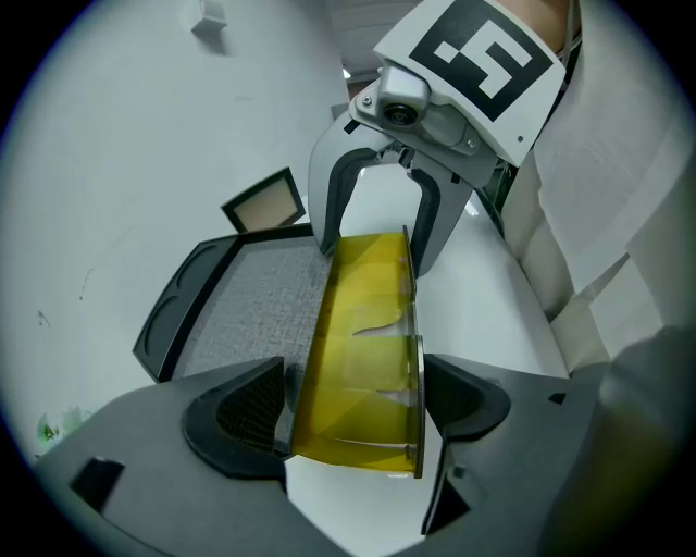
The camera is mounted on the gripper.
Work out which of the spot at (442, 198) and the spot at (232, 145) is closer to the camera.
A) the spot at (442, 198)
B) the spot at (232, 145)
A
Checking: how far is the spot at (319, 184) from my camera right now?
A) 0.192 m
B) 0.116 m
B
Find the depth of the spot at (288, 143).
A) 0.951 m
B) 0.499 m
B
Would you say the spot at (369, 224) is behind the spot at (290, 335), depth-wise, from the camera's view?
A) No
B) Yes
B
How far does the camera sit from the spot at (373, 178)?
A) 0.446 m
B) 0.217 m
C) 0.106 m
A
